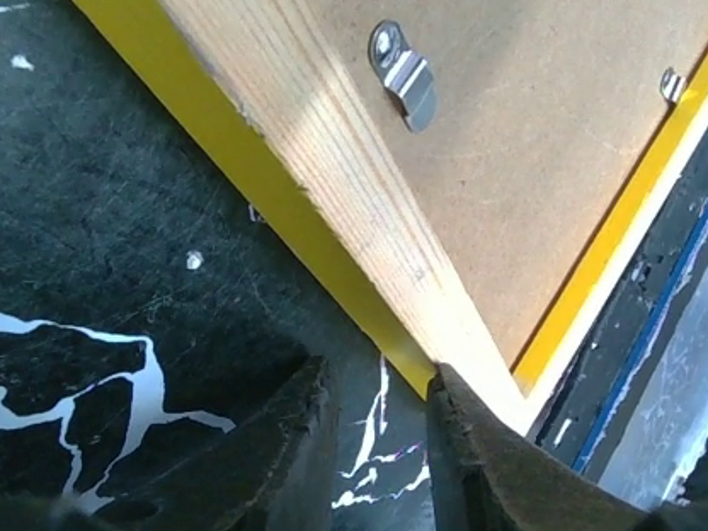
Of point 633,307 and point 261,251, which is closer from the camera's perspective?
point 261,251

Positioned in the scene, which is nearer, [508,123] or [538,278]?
[508,123]

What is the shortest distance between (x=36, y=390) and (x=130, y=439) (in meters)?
0.021

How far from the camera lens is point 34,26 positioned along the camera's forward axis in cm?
8.2

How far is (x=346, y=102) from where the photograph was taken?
0.096 meters

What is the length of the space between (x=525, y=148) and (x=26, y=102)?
10.8cm

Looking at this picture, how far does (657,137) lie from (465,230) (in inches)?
4.24

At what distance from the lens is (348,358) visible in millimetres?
157

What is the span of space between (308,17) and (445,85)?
0.049 m

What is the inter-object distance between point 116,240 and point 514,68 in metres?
0.086

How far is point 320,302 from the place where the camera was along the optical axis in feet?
0.465

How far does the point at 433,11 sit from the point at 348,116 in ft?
0.114

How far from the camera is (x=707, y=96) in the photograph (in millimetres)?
233

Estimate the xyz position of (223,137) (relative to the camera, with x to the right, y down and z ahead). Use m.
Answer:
(-0.016, -0.016, 0.092)

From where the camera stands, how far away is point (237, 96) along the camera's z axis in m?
0.082

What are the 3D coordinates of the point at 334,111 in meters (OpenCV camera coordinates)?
(-0.002, -0.019, 0.094)

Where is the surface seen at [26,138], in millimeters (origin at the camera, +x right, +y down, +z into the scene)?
(-37, -15, 86)

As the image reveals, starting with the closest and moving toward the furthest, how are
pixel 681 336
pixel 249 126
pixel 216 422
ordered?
pixel 249 126 → pixel 216 422 → pixel 681 336

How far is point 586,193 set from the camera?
7.81 inches

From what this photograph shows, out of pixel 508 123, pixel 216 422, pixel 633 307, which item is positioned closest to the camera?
pixel 216 422

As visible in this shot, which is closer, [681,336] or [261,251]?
[261,251]

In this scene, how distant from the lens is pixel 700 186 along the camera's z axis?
1.126 feet

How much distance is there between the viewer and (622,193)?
222mm
